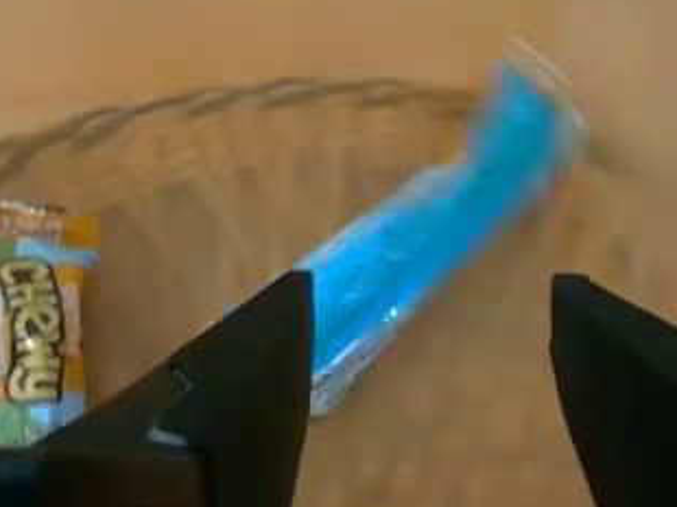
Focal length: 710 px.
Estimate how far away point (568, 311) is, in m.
0.095
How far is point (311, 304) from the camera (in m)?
0.105
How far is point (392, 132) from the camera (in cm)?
21.6
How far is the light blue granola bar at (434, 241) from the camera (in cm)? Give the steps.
True size ≈ 2.6 cm
Edges: (390, 197), (461, 268)
Size in pixels = √((461 − 390)² + (268 − 197)²) = 100 px
Depth = focal length × true size ÷ size in pixels = 710 × 2.6 ÷ 100 = 18.5 cm
